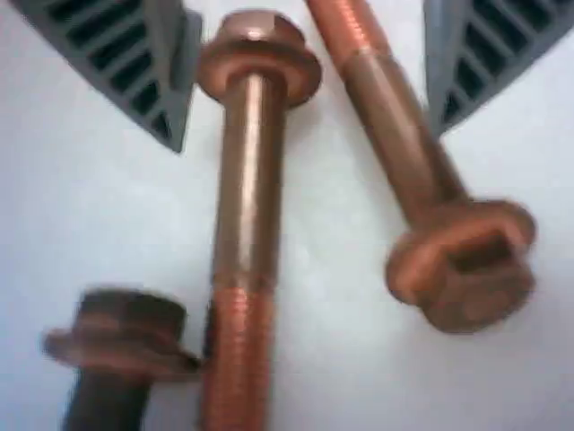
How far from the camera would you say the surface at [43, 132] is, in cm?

13.1

